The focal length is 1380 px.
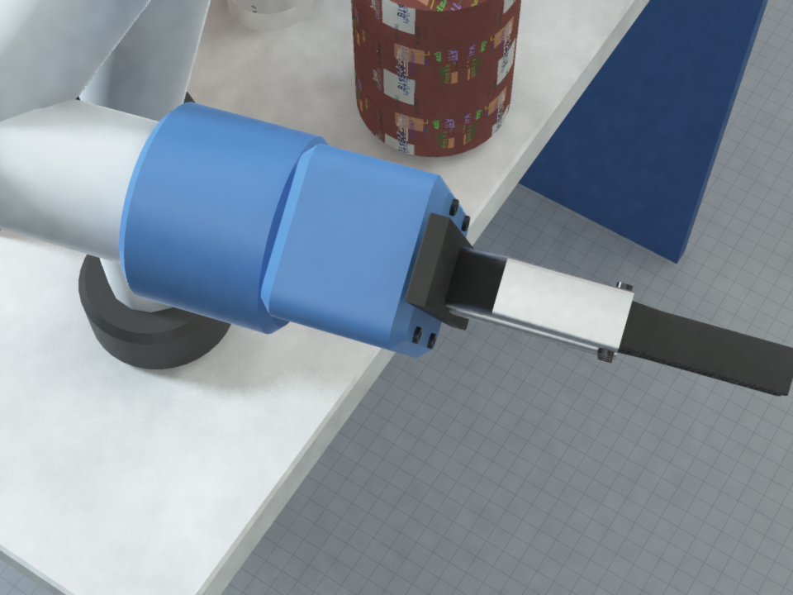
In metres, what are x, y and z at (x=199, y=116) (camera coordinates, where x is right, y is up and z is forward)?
(-0.057, 0.053, 0.401)

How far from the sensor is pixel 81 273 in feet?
2.276

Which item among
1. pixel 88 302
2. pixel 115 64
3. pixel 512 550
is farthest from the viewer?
pixel 512 550

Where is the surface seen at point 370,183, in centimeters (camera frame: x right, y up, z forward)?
(-0.7, 3.1, 37.3)

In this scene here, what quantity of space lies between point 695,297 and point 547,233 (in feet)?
0.601

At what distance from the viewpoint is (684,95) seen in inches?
52.94

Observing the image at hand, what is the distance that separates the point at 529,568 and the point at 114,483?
0.794m

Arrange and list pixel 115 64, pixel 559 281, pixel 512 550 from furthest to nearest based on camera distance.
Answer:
pixel 512 550
pixel 115 64
pixel 559 281

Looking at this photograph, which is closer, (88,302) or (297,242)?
(297,242)

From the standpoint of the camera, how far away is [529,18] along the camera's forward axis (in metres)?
0.817

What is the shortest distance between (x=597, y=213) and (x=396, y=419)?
1.121 feet

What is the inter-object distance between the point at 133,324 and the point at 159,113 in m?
0.180

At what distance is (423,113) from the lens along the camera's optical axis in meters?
0.727

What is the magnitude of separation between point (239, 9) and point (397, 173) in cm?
46.2

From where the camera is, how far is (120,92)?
0.498 metres

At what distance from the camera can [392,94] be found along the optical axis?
0.722 metres

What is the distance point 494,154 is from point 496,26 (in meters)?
0.101

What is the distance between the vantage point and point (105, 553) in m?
0.654

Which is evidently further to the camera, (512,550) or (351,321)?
(512,550)

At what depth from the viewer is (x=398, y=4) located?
2.165ft

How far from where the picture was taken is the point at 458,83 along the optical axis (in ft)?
2.319

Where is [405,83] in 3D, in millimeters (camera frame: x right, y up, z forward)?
(5, 110, 709)
